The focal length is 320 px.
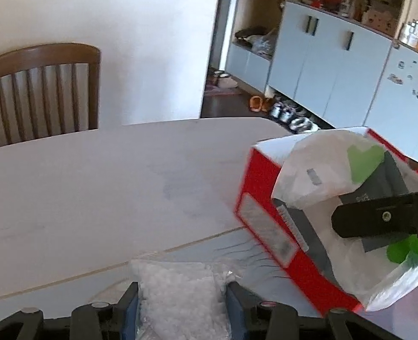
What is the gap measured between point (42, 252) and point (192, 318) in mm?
273

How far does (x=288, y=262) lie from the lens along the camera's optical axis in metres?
0.36

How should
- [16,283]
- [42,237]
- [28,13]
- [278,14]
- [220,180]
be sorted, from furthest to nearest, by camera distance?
[278,14]
[28,13]
[220,180]
[42,237]
[16,283]

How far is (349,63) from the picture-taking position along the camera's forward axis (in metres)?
2.02

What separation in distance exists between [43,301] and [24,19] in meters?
1.01

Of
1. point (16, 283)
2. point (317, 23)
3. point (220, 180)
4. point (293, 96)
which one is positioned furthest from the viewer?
point (293, 96)

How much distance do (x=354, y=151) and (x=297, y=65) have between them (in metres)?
2.50

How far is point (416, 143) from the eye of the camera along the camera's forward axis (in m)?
1.72

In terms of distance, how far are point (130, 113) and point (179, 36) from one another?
39.7 centimetres

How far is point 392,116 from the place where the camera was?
1831 millimetres

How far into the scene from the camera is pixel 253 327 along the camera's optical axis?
0.10m

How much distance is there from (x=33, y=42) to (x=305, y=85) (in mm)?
2022

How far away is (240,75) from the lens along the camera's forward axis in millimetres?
3036

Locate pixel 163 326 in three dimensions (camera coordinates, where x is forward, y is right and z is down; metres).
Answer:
(0.127, -0.019, 0.068)

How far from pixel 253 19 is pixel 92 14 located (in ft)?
7.83

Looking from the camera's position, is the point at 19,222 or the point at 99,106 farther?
the point at 99,106

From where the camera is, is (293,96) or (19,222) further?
(293,96)

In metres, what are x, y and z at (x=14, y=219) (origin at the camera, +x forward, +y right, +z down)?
(0.355, -0.251, 0.057)

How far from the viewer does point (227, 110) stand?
2638mm

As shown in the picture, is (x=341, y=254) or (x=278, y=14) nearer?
(x=341, y=254)

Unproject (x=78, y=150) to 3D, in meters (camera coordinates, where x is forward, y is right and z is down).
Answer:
(0.498, -0.214, -0.037)

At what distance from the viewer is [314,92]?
2356 mm

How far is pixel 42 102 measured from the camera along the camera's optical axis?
1032mm
